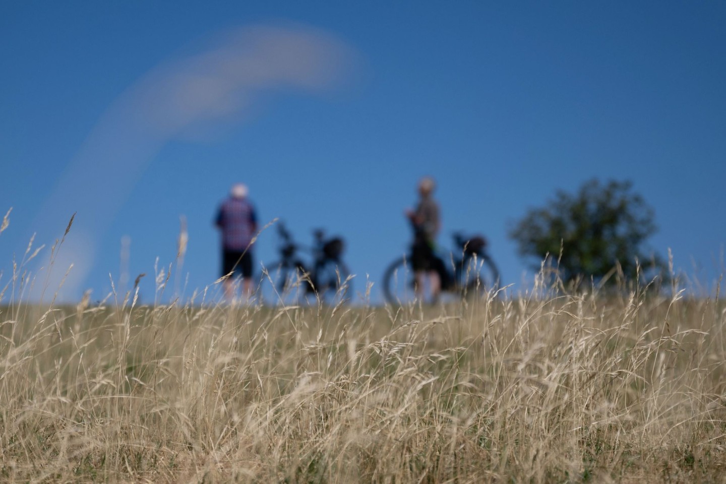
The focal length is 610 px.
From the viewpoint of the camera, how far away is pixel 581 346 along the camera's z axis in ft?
9.84

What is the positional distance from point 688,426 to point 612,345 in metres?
2.02

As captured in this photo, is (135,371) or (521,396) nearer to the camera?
(521,396)

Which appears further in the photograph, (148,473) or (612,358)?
(612,358)

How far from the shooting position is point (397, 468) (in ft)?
8.09

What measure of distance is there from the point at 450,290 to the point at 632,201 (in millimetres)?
26002

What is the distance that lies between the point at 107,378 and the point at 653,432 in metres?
3.04

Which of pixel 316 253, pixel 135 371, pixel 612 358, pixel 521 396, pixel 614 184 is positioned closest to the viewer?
pixel 521 396

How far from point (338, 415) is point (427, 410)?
425 mm

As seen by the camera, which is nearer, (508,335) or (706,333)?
(706,333)

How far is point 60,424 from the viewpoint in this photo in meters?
3.35

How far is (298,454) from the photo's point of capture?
100 inches

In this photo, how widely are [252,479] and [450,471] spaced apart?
0.83m

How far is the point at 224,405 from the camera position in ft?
10.5

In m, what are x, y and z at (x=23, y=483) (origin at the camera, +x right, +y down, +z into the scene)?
(-1.49, 1.06, 2.66)

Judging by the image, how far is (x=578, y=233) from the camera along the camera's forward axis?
32.6m

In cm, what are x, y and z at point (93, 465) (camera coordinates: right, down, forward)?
(-127, 106, 287)

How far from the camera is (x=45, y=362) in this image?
18.0ft

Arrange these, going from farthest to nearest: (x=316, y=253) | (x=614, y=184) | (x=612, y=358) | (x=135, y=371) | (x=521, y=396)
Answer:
(x=614, y=184), (x=316, y=253), (x=135, y=371), (x=612, y=358), (x=521, y=396)

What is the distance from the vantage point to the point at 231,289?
14.9 feet

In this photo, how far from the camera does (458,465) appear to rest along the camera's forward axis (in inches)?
99.4

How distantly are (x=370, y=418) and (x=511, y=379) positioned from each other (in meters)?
0.68

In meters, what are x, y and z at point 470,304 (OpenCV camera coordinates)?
(1.47, 0.86, 8.35)
